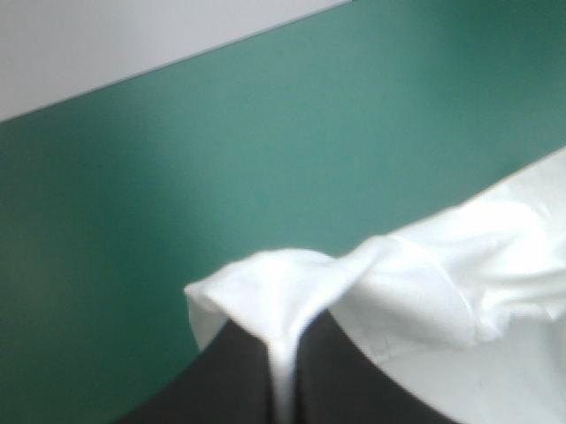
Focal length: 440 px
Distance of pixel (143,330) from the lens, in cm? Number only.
41.6

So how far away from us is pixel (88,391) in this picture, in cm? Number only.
39.5

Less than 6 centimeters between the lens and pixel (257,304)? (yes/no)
no

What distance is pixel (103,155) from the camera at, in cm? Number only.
50.2

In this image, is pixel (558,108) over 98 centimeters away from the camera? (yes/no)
no

